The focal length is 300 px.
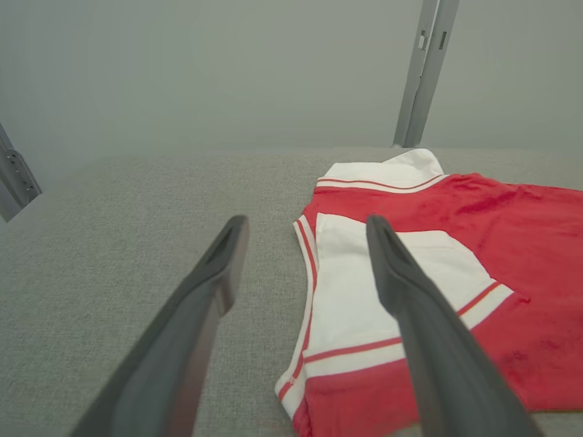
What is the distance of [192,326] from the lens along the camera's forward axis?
0.222 ft

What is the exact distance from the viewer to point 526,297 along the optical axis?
8.25 inches

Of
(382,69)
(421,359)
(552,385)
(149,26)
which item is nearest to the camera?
(421,359)

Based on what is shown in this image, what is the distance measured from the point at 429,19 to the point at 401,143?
28.0cm

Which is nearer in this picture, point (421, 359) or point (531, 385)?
point (421, 359)

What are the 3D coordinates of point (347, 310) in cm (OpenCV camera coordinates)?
(3.9, 6.4, 20.6)

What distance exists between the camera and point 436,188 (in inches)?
12.50

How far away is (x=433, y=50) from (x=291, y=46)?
31.3 centimetres

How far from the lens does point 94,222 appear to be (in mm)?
309

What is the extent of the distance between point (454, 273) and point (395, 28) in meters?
0.583

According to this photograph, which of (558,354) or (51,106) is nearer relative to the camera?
(558,354)

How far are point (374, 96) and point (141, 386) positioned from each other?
29.22 inches

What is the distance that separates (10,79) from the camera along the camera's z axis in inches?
24.84

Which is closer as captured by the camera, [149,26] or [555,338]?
[555,338]

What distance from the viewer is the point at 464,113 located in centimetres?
71.7

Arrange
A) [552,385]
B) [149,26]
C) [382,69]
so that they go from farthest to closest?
1. [382,69]
2. [149,26]
3. [552,385]

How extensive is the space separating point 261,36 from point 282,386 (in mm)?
641

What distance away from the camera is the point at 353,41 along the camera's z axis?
61.2 cm

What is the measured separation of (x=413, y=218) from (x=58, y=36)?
768 mm

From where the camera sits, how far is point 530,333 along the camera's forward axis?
0.189 meters

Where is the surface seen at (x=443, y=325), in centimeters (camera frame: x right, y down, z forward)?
(3.4, 2.4, 6.6)

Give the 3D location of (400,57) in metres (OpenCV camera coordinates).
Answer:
(0.241, -0.356, 0.634)

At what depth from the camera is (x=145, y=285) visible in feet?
0.793
